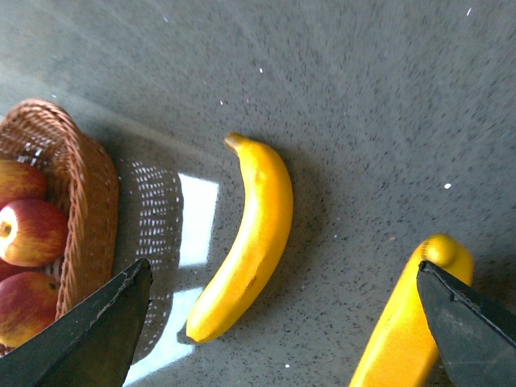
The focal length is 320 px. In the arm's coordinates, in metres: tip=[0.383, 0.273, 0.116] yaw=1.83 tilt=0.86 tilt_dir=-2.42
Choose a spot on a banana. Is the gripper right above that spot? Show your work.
Banana: at (243, 276)
Where the gripper would land: (366, 271)
Gap right in the picture ~ -0.089 m
Gap up in the picture ~ -0.005 m
Picture right, in the arm's axes = (cos(yaw), sin(yaw)) = (cos(1.83), sin(1.83)) = (-0.256, 0.967)
Picture up, in the arm's axes = (-sin(yaw), cos(yaw)) = (-0.967, -0.256)
Move = gap right * picture right + gap up * picture up = -0.089 * (-0.256, 0.967) + (-0.005) * (-0.967, -0.256) = (0.028, -0.085) m
New position = tip + move = (0.383, 0.273) + (0.028, -0.085) = (0.411, 0.188) m
Distance to move = sqrt(0.028**2 + (-0.085)**2) = 0.089 m
Lined up (within 0.02 m)? 0.089 >= 0.02, so no
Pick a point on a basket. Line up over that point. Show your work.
Basket: at (40, 136)
Where the gripper would land: (366, 271)
Gap right in the picture ~ -0.380 m
Gap up in the picture ~ 0.159 m
Picture right, in the arm's axes = (cos(yaw), sin(yaw)) = (cos(1.83), sin(1.83)) = (-0.256, 0.967)
Picture up, in the arm's axes = (-sin(yaw), cos(yaw)) = (-0.967, -0.256)
Move = gap right * picture right + gap up * picture up = -0.380 * (-0.256, 0.967) + 0.159 * (-0.967, -0.256) = (-0.056, -0.408) m
New position = tip + move = (0.383, 0.273) + (-0.056, -0.408) = (0.327, -0.135) m
Distance to move = sqrt((-0.056)**2 + (-0.408)**2) = 0.412 m
Already lined up (within 0.02 m)? 0.412 >= 0.02, so no
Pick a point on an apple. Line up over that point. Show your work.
Apple: at (33, 225)
Where the gripper would land: (366, 271)
Gap right in the picture ~ -0.319 m
Gap up in the picture ~ 0.039 m
Picture right, in the arm's axes = (cos(yaw), sin(yaw)) = (cos(1.83), sin(1.83)) = (-0.256, 0.967)
Picture up, in the arm's axes = (-sin(yaw), cos(yaw)) = (-0.967, -0.256)
Move = gap right * picture right + gap up * picture up = -0.319 * (-0.256, 0.967) + 0.039 * (-0.967, -0.256) = (0.044, -0.318) m
New position = tip + move = (0.383, 0.273) + (0.044, -0.318) = (0.427, -0.045) m
Distance to move = sqrt(0.044**2 + (-0.318)**2) = 0.321 m
Already lined up (within 0.02 m)? 0.321 >= 0.02, so no
